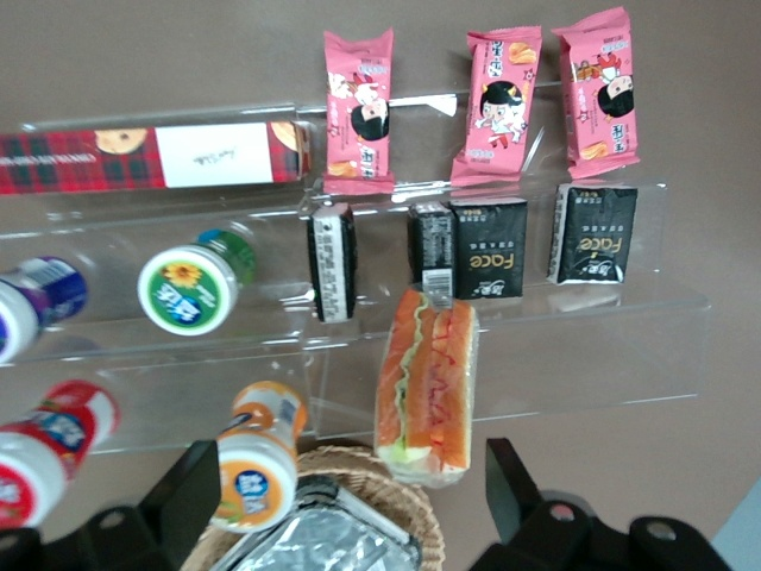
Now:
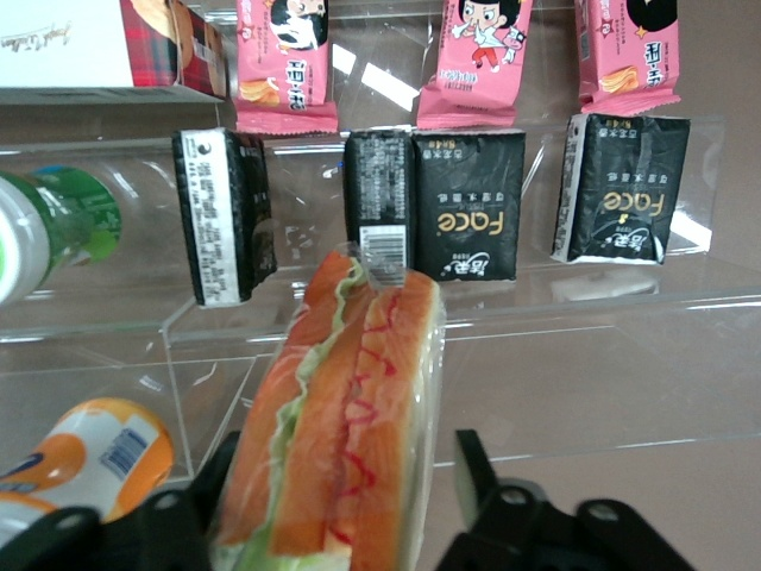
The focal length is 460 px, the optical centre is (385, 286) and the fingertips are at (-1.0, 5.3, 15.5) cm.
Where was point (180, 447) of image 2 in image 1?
[308, 412]
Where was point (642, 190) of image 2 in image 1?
[606, 236]
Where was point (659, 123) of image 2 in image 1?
[616, 192]
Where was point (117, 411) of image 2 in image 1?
[276, 389]
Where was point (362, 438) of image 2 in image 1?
[441, 397]
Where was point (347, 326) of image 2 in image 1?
[424, 336]
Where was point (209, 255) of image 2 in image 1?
[329, 290]
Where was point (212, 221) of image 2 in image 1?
[331, 270]
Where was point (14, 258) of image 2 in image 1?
[227, 299]
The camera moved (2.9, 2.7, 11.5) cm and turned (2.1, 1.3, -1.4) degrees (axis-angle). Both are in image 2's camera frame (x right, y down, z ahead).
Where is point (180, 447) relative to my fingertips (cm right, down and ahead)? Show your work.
In image 1: (308, 412)
Lens distortion: small
Corrected for the turn = (308, 412) rotated by (-2.1, -1.3, 1.4) degrees = (293, 429)
Parallax in x = 293 - 180 = 113 px
Pixels from centre = 293 - 385 = -92 px
Depth = (focal length × move right - pixels from centre × move ahead) / parallax = (460 × 2.9 - (-92) × 11.5) / 113 = (1334 - (-1058)) / 113 = 2392 / 113 = 21.2 cm
Right of the camera ≈ -9.6 cm
Down from the camera ≈ 7.5 cm
From the fingertips = (right, down, depth) - fingertips = (-9.6, 7.5, 21.2) - (-1.0, 5.3, 15.5) = (-8.6, 2.2, 5.7) cm
Between the fingers? no
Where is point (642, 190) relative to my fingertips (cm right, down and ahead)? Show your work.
In image 1: (606, 236)
Lens distortion: small
Corrected for the turn = (606, 236) rotated by (-2.1, -1.3, 1.4) degrees = (594, 259)
Parallax in y = 259 - 190 = 69 px
Pixels from centre = 259 - 286 = -27 px
Depth = (focal length × move down - pixels from centre × move ahead) / parallax = (460 × 2.7 - (-27) × 11.5) / 69 = (1242 - (-310.5)) / 69 = 1552.5 / 69 = 22.5 cm
Right of the camera = (x - centre x) × depth / focal length = (642 - 385) × 22.5 / 460 = 12.6 cm
Down from the camera = (y - centre y) × depth / focal length = (190 - 286) × 22.5 / 460 = -4.7 cm
From the fingertips = (right, down, depth) - fingertips = (12.6, -4.7, 22.5) - (-1.0, 5.3, 15.5) = (13.6, -10.0, 7.0) cm
Between the fingers? no
